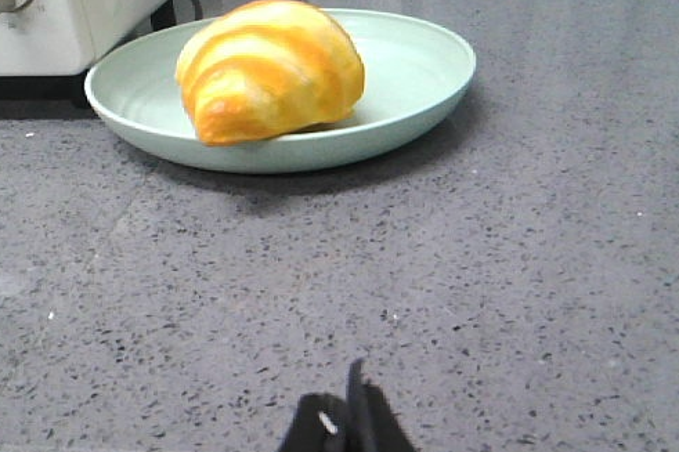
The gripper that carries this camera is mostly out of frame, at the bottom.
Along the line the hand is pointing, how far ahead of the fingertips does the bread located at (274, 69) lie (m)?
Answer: Approx. 0.175 m.
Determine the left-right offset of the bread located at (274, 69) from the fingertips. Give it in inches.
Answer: Around 1.0 in to the left.
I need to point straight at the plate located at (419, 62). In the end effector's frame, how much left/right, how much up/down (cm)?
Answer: The gripper should go 4.5 cm to the right and 3.9 cm up.
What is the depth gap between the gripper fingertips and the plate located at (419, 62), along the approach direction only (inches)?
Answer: 12.0 in from the fingertips.
